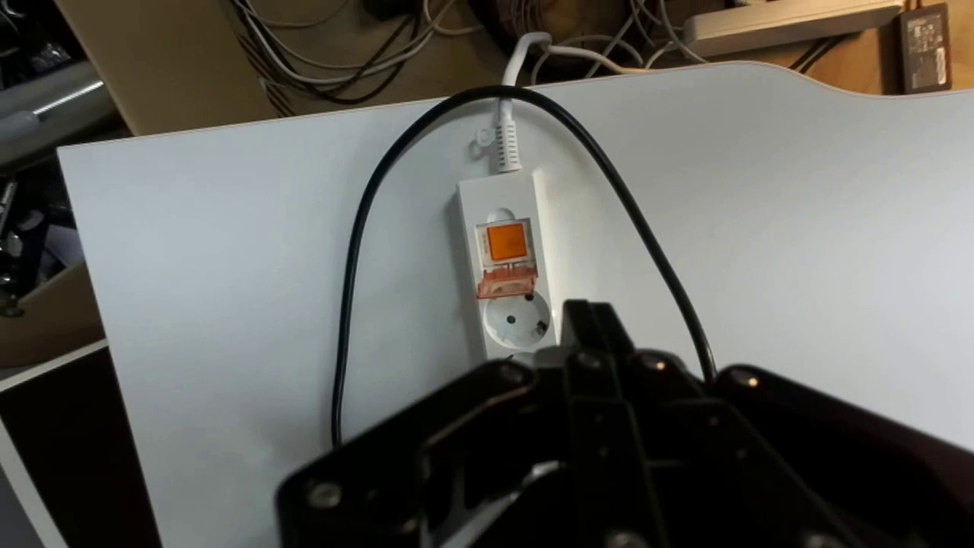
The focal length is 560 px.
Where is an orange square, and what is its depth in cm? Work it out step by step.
Position in the image: (505, 237)
Edge pixels: (489, 244), (525, 239)
Span in the image = √((525 - 489)² + (244 - 239)²) = 36 px
Actual span ≈ 2.1 cm
Distance from the camera = focal length × actual span / span in the image = 560 × 2.1 / 36 = 32.7 cm
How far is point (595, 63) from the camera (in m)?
0.970
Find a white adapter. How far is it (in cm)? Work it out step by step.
Position in the image: (502, 199)
Edge pixels: (496, 175), (523, 352)
Span in the image = √((523 - 496)² + (352 - 175)²) = 179 px
Actual span ≈ 10.6 cm
Distance from the camera = focal length × actual span / span in the image = 560 × 10.6 / 179 = 33.2 cm
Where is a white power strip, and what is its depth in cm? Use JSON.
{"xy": [759, 25], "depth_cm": 88.6}
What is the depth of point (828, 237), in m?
0.326
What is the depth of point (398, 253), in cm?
37.6
